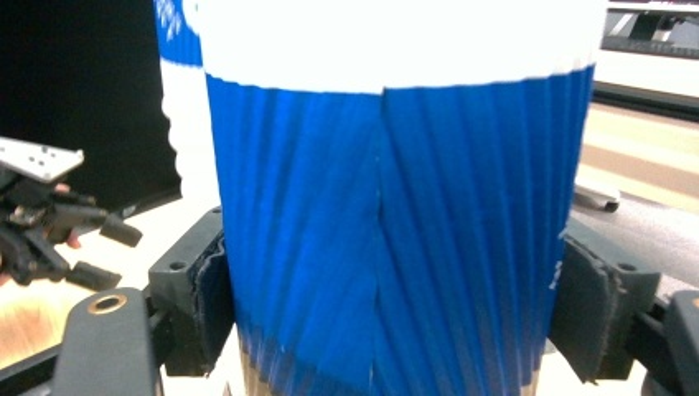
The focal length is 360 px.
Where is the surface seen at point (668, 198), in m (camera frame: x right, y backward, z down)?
(1.067, -1.181, 0.000)

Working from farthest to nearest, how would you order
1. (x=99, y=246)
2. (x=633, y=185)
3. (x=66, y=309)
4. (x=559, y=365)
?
1. (x=633, y=185)
2. (x=99, y=246)
3. (x=66, y=309)
4. (x=559, y=365)

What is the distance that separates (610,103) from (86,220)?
114.7cm

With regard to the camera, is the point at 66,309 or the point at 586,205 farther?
the point at 586,205

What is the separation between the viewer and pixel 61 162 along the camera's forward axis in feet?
1.065

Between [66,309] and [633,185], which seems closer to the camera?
[66,309]

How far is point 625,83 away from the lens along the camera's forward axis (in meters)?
1.122

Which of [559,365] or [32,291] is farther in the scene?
[32,291]

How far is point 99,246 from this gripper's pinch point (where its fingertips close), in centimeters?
53.7

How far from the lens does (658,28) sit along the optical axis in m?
1.404

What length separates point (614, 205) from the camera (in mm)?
1745

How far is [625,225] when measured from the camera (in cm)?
162.5

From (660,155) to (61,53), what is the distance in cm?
168.9

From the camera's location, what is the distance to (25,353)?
36.2cm

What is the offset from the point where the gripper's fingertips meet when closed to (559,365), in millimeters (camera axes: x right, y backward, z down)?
(210, -255, 164)

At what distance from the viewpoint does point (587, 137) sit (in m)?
1.283

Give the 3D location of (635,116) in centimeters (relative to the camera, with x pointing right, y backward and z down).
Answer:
(94.9, -117.0, -27.3)

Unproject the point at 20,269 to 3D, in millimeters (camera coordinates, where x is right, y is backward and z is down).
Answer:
(-266, -289, 58)

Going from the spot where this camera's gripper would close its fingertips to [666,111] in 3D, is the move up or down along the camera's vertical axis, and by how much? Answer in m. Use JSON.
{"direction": "up", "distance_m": 0.223}

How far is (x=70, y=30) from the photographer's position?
74.7 centimetres

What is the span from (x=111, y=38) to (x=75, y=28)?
0.065 m

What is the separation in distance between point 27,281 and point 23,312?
6.63 inches

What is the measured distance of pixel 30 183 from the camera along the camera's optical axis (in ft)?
1.022

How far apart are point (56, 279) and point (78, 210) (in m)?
0.087

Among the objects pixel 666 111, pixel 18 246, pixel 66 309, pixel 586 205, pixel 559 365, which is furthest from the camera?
pixel 586 205

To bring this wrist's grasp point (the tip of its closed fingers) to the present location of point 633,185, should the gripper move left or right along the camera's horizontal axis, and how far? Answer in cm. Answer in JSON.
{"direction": "right", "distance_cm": 99.0}

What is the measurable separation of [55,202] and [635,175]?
155.6cm
